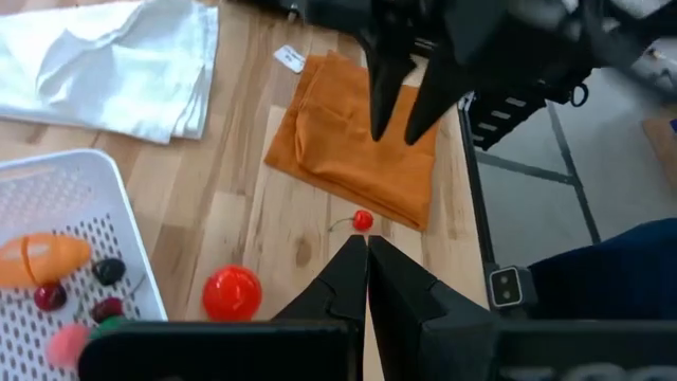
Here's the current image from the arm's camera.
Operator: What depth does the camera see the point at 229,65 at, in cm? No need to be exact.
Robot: 48 cm.
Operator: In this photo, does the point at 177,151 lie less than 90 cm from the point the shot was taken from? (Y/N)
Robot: Y.
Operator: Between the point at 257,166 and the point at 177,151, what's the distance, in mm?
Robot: 92 mm.
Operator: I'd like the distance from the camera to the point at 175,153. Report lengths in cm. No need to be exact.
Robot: 39 cm.
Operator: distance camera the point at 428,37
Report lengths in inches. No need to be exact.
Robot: 8 in.
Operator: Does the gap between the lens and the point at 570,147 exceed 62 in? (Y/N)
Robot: Y.
